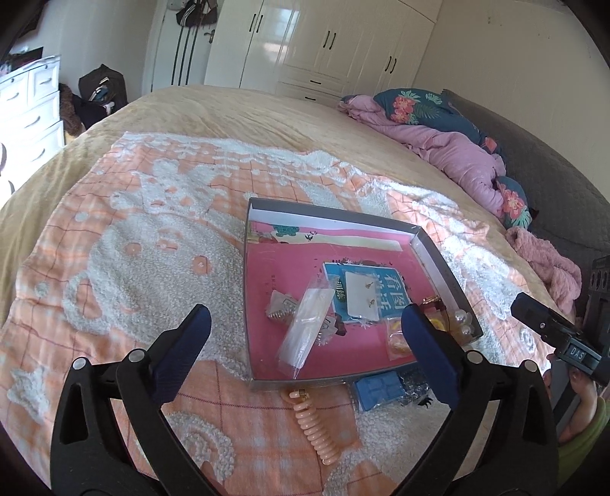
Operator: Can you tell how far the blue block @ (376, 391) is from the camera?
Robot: approx. 169 mm
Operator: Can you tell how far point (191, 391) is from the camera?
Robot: approx. 145 mm
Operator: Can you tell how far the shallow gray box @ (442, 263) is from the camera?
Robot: approx. 338 mm
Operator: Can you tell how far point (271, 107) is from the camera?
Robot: approx. 985 mm
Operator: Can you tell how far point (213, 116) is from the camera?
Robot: approx. 675 mm
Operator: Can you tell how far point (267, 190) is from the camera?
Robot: approx. 401 mm
